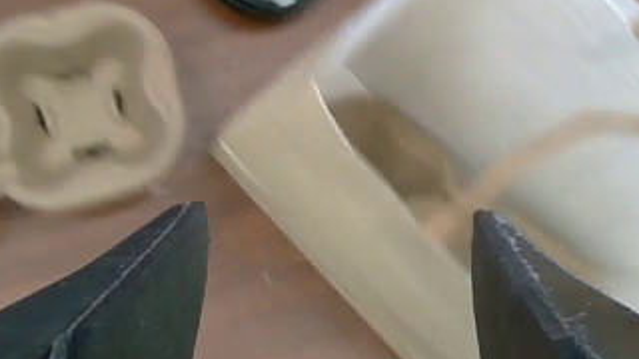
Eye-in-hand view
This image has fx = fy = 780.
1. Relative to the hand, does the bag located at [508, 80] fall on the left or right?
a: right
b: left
a
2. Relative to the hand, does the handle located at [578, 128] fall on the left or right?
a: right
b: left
a
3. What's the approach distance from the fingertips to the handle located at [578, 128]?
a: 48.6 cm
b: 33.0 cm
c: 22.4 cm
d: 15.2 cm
d
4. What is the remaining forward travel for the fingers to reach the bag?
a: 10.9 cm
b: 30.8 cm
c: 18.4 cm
c
